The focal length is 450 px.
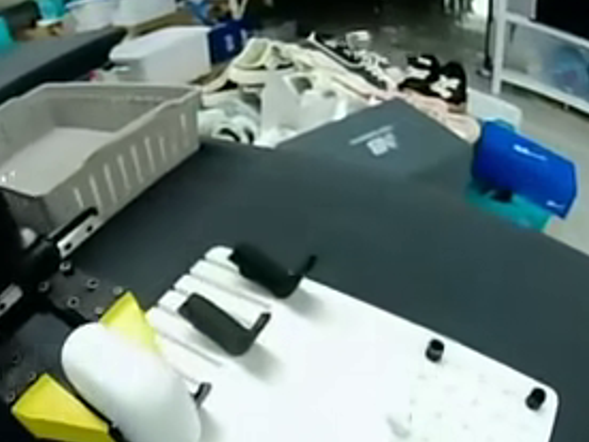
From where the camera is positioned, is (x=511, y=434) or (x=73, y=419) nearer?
(x=73, y=419)

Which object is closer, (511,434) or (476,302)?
(511,434)

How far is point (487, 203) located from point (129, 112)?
3.329 ft

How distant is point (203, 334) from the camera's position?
29.1 centimetres

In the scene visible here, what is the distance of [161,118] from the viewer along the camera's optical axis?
1.546 ft

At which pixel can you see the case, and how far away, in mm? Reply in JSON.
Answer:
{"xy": [131, 393], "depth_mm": 119}

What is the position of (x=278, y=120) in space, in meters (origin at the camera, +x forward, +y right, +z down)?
(1.024, -0.028, -0.231)

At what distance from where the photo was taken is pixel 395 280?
357mm

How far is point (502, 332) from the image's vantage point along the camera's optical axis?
0.31 meters

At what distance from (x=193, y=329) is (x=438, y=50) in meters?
3.69

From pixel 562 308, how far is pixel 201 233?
0.33 metres

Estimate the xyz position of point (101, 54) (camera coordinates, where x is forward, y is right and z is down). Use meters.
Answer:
(1.365, -0.602, -0.599)

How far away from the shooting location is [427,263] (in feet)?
1.22

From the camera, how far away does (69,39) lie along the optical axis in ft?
4.68

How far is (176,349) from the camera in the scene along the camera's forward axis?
29.7 centimetres

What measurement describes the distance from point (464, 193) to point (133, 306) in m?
0.83

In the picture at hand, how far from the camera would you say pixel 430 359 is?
28.6 centimetres

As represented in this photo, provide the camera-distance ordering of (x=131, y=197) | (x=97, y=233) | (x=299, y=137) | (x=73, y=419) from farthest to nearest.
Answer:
(x=299, y=137) > (x=131, y=197) > (x=97, y=233) > (x=73, y=419)
